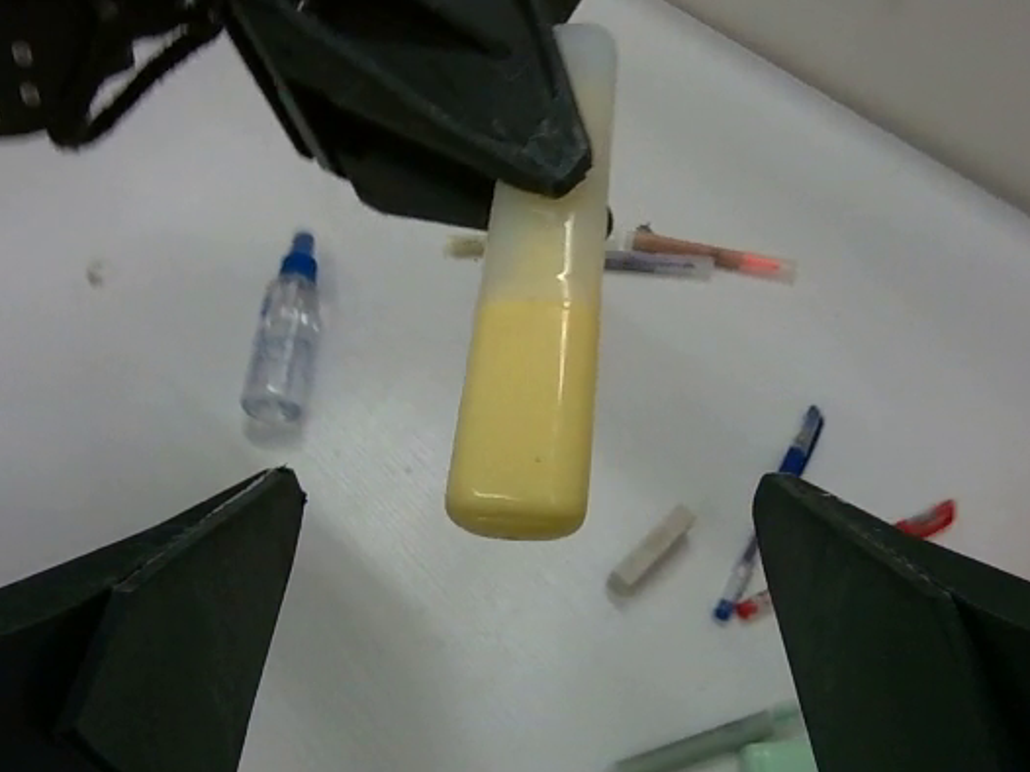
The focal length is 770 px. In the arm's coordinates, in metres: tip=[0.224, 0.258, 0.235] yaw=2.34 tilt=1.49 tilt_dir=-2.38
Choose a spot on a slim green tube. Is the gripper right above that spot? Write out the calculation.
Slim green tube: pixel (649, 767)
Spot straight below the gripper: (522, 488)
Error right in the picture ≈ 0.077 m
Error up in the picture ≈ -0.008 m
Picture right, in the arm's axes = (cos(yaw), sin(yaw)) = (cos(2.34), sin(2.34)) = (-0.696, 0.718)
Picture up, in the arm's axes = (-sin(yaw), cos(yaw)) = (-0.718, -0.696)
Move = error right × picture right + error up × picture up = 0.077 × (-0.696, 0.718) + (-0.008) × (-0.718, -0.696) = (-0.048, 0.061) m
Goal = tip + move = (0.224, 0.258) + (-0.048, 0.061) = (0.176, 0.319) m
Length of the move = √((-0.048)² + 0.061²) = 0.078 m
Lined up (within 0.02 m)? 0.078 ≥ 0.02, so no
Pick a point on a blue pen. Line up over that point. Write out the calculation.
Blue pen: pixel (799, 451)
Spot straight below the gripper: (522, 488)
Error right in the picture ≈ 0.178 m
Error up in the picture ≈ 0.157 m
Picture right, in the arm's axes = (cos(yaw), sin(yaw)) = (cos(2.34), sin(2.34)) = (-0.696, 0.718)
Picture up, in the arm's axes = (-sin(yaw), cos(yaw)) = (-0.718, -0.696)
Move = error right × picture right + error up × picture up = 0.178 × (-0.696, 0.718) + 0.157 × (-0.718, -0.696) = (-0.237, 0.019) m
Goal = tip + move = (0.224, 0.258) + (-0.237, 0.019) = (-0.013, 0.277) m
Length of the move = √((-0.237)² + 0.019²) = 0.238 m
Lined up before moving (within 0.02 m)? 0.238 ≥ 0.02, so no
